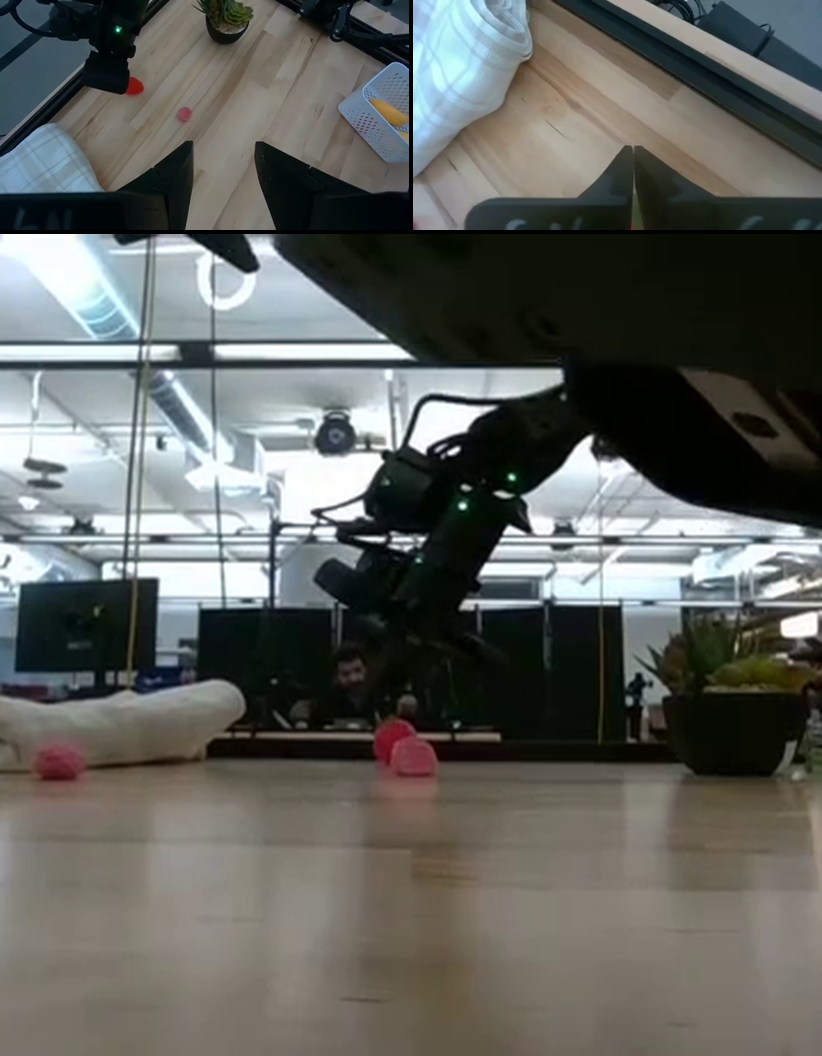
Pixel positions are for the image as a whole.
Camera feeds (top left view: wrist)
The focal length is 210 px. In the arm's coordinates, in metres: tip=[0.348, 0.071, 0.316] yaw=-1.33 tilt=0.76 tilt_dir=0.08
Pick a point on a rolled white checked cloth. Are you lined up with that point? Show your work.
Rolled white checked cloth: pixel (38, 160)
Going straight down, the gripper lands at: (188, 190)
Offset right in the picture: about -0.249 m
Offset up in the picture: about 0.039 m
Picture right, in the arm's axes = (cos(yaw), sin(yaw)) = (cos(-1.33), sin(-1.33)) = (0.238, -0.971)
Picture up, in the arm's axes = (-sin(yaw), cos(yaw)) = (0.971, 0.238)
Move = offset right * picture right + offset up * picture up = -0.249 * (0.238, -0.971) + 0.039 * (0.971, 0.238) = (-0.021, 0.251) m
Goal = tip + move = (0.348, 0.071) + (-0.021, 0.251) = (0.327, 0.322) m
Distance to move = sqrt((-0.021)^2 + 0.251^2) = 0.252 m
Lined up (within 0.02 m)? 0.252 >= 0.02, so no
